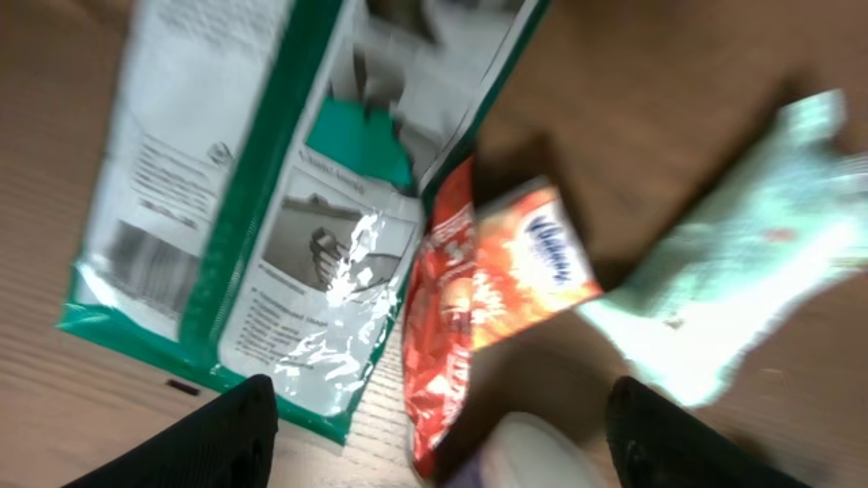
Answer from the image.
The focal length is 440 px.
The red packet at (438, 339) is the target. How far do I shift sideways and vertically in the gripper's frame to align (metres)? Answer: right 0.001m and down 0.040m
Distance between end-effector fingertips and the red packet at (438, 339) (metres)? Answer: roughly 0.081m
